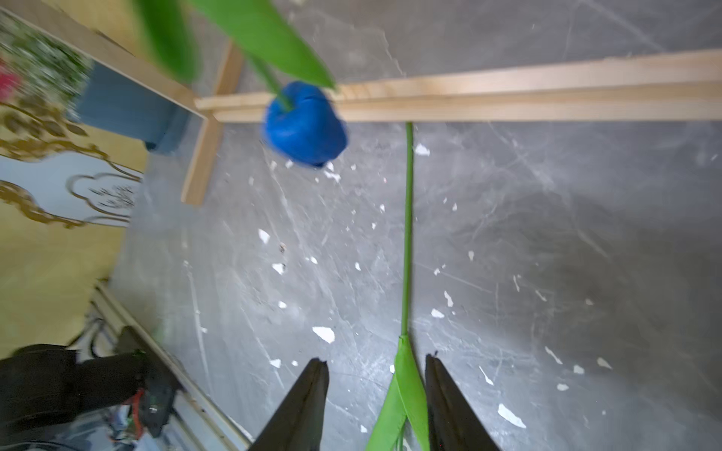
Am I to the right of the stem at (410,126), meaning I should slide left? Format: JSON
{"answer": false}

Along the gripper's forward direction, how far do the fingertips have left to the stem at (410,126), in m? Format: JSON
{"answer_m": 0.190}

